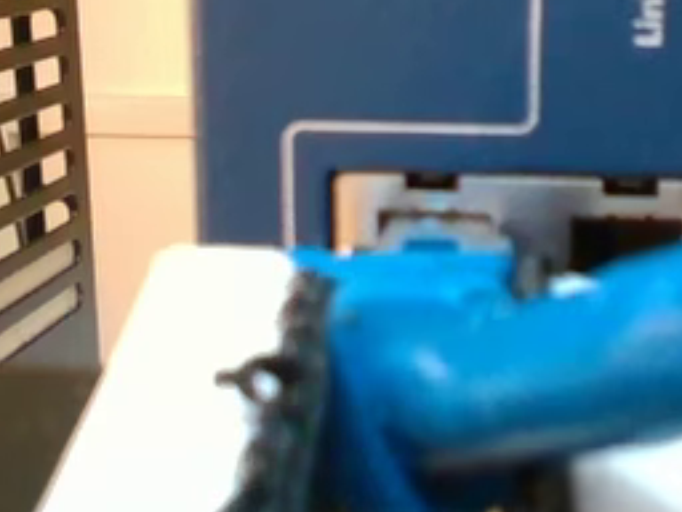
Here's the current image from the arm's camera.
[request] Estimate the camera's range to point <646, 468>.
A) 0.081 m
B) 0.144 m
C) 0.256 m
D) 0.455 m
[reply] A
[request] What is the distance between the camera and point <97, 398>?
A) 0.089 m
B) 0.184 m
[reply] A
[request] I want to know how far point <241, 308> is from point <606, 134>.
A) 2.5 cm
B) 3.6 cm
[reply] A
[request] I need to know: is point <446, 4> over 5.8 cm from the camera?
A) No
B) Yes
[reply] B
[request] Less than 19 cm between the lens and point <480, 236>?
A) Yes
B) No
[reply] A
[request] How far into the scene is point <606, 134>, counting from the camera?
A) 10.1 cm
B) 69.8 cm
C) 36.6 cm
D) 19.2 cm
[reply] A
